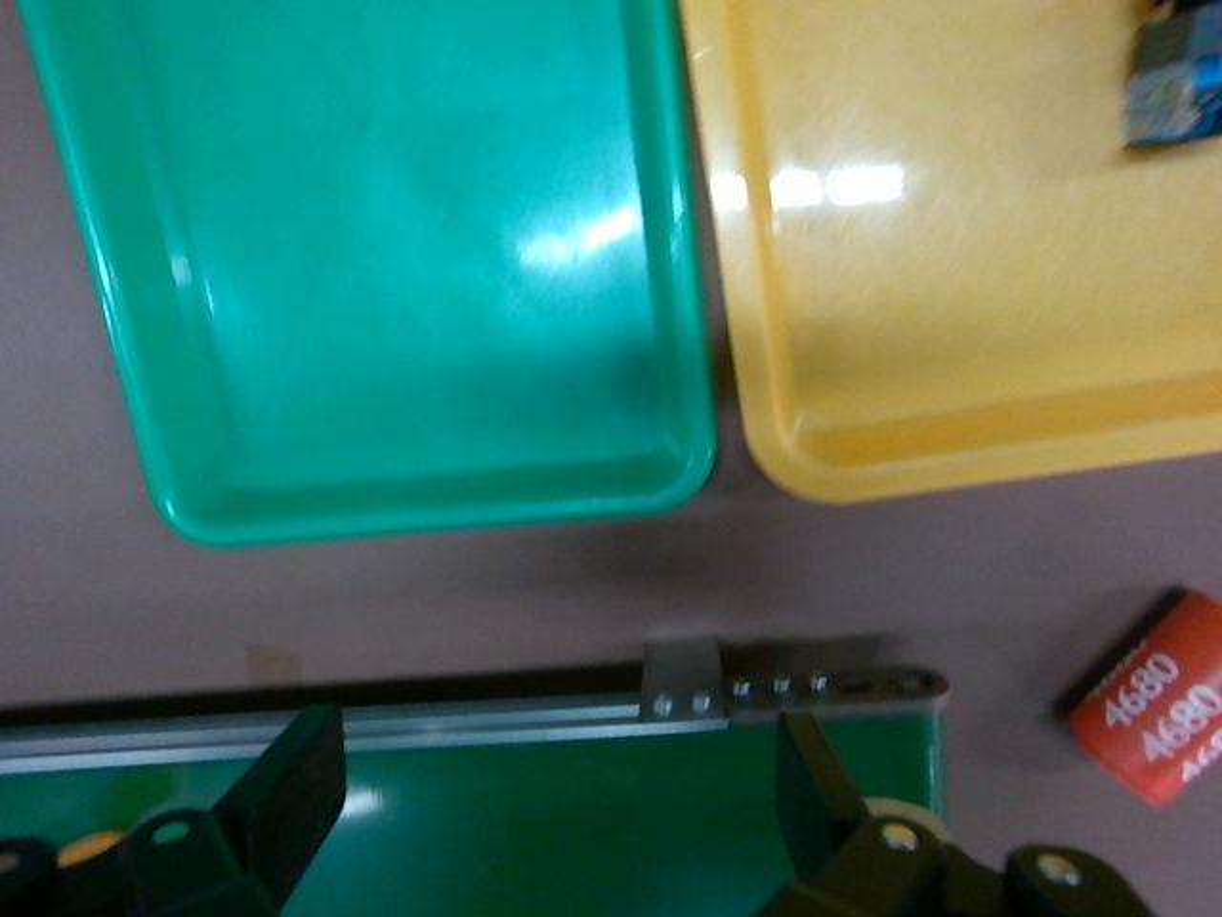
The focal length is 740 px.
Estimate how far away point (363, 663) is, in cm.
36.6
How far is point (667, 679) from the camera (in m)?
0.311
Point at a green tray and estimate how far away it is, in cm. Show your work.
Pixel: (388, 230)
Endpoints: (94, 275), (694, 229)
Apparent size = √((694 − 94)² + (275 − 229)²) = 602 px
True size ≈ 24.9 cm
Depth = focal length × true size / apparent size = 740 × 24.9 / 602 = 30.6 cm
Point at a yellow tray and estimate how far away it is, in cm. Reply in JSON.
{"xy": [974, 291], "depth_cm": 29.4}
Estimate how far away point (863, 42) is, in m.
0.276
